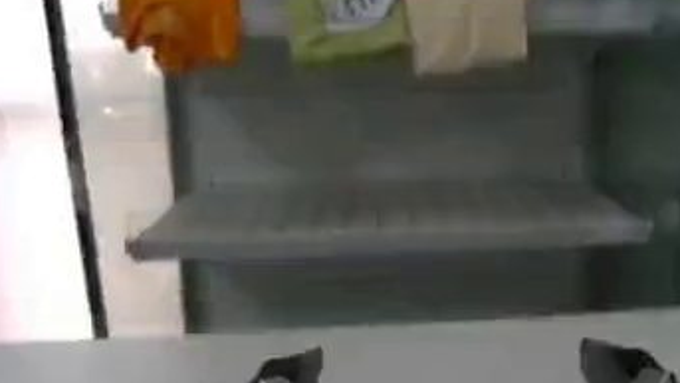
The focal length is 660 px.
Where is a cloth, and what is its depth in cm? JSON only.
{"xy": [179, 2], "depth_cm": 100.5}
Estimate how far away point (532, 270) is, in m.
1.529
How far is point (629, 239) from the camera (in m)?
1.163
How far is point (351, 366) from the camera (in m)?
0.517
